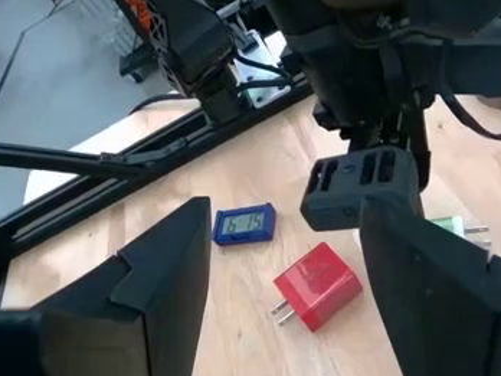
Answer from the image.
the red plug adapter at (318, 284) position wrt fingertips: right by 5.2 cm, then down by 18.6 cm, then forward by 20.8 cm
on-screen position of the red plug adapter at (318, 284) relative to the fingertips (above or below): below
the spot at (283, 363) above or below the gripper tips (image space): below
